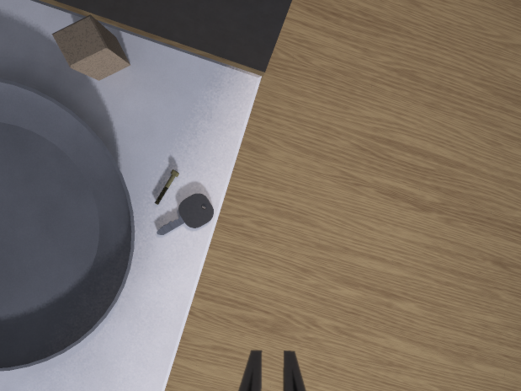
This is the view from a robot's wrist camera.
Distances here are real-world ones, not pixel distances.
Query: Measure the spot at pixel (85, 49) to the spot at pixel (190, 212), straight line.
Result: around 116 mm
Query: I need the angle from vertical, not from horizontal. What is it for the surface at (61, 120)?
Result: around 60°
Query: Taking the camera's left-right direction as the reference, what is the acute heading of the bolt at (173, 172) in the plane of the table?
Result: around 58°
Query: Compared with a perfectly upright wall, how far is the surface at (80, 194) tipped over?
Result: around 90°
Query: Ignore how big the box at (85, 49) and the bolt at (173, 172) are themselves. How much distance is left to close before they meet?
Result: around 71 mm
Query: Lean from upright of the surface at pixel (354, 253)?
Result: around 90°
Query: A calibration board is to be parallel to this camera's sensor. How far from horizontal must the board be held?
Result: around 7°
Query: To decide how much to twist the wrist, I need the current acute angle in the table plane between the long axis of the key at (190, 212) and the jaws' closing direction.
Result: around 30°
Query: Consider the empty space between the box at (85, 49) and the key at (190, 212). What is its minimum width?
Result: around 92 mm
